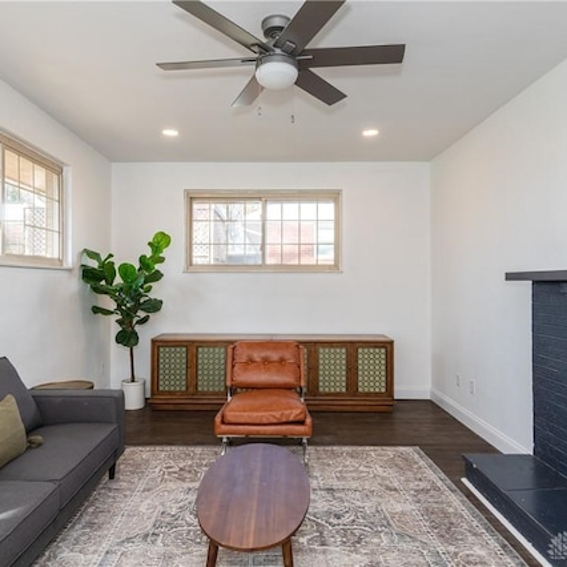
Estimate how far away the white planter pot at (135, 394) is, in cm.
438.7
